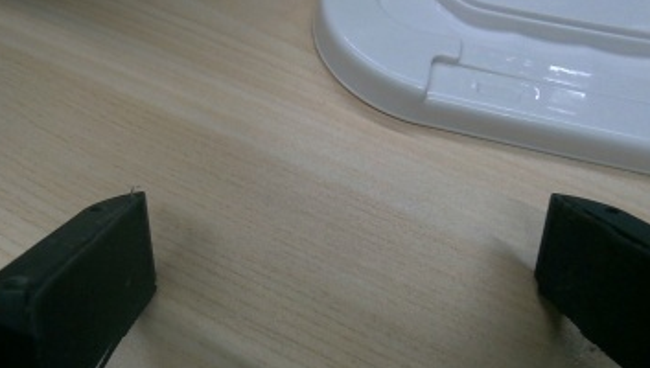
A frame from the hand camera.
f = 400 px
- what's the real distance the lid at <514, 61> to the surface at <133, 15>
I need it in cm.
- around 12.7 cm
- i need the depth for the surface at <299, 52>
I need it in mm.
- around 132 mm
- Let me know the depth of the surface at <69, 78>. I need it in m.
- around 0.125 m
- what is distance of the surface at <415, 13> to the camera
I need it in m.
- around 0.129 m
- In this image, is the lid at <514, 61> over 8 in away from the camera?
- no
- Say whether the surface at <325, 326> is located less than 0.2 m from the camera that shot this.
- yes
